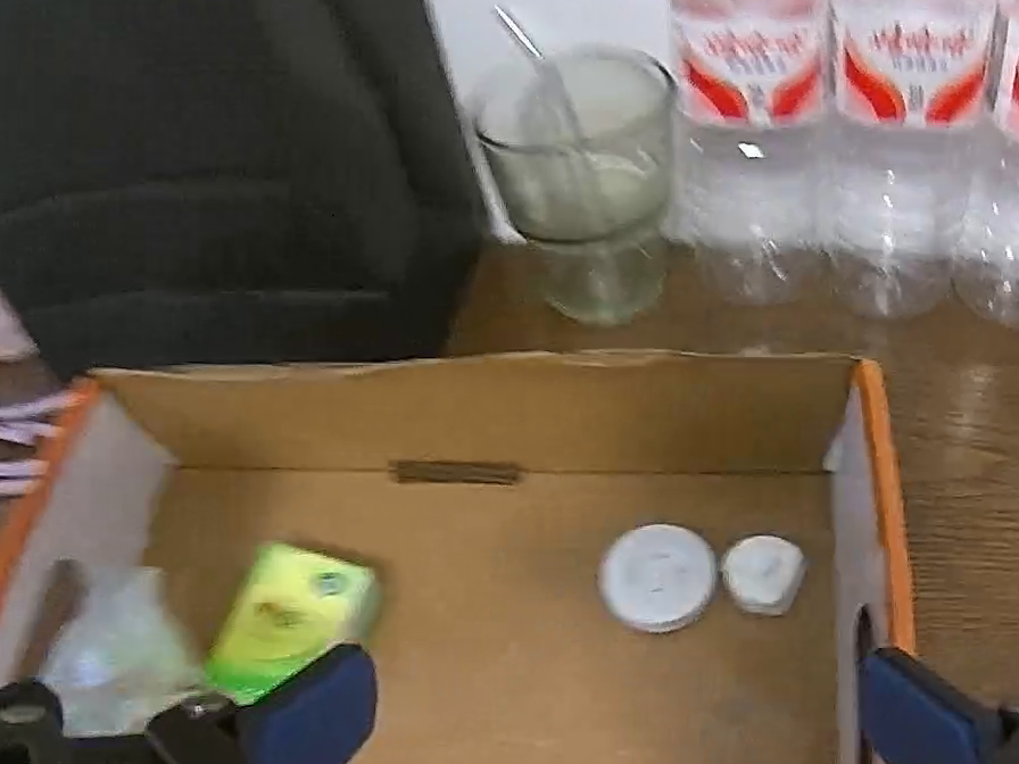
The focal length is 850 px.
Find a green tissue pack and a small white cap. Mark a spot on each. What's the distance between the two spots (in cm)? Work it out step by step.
Green tissue pack: pixel (291, 608), depth ~ 30.0 cm
Small white cap: pixel (763, 574), depth ~ 29.8 cm
Offset across the image ~ 17.6 cm
Depth offset = 30.0 - 29.8 = 0.2 cm
Straight-line distance = sqrt(offset across the image**2 + depth offset**2) = sqrt(17.6**2 + 0.2**2) = 17.6 cm
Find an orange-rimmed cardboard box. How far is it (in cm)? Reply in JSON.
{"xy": [877, 481], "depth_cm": 25.0}
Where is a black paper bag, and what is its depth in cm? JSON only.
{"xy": [164, 94], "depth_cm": 27.0}
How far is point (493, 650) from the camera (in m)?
0.302
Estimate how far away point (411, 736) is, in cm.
28.6
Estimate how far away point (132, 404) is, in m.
0.335
